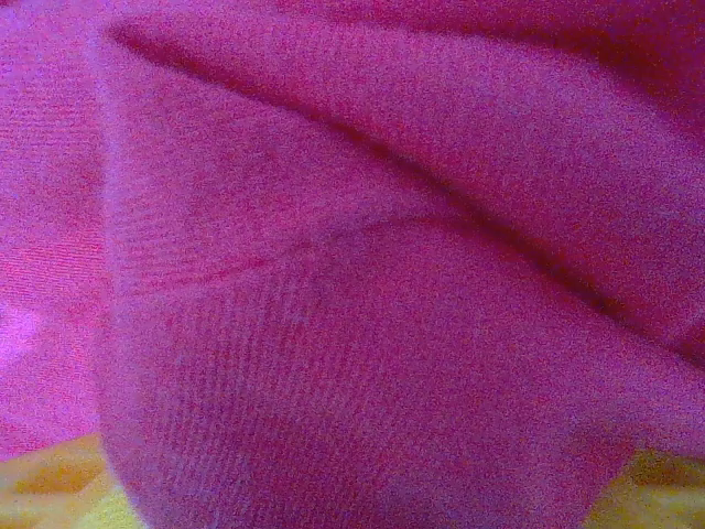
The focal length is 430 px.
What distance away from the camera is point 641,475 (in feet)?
0.227

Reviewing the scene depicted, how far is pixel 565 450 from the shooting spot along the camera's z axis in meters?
0.069

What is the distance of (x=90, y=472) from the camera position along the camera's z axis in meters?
0.069

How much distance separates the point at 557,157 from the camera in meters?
0.064

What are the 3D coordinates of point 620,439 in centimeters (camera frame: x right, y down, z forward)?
(4.3, 2.7, 6.7)

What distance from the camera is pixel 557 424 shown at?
6.6cm

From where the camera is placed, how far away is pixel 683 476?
6.5 cm

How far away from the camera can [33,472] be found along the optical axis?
0.068 m

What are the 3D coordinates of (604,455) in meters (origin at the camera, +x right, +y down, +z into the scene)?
(0.040, 0.030, 0.068)

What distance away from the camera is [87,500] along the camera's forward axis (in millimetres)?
60

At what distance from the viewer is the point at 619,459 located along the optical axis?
69mm
